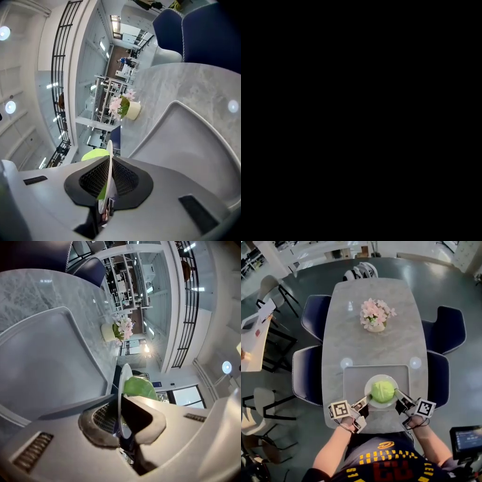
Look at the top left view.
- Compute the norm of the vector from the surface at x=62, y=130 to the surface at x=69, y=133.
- approx 0.90 metres
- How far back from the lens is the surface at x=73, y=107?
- About 2.59 metres.
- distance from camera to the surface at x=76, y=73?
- Roughly 1.89 metres.
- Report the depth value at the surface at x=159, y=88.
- It's 0.31 metres away.
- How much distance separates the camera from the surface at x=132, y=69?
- Its depth is about 4.00 metres.
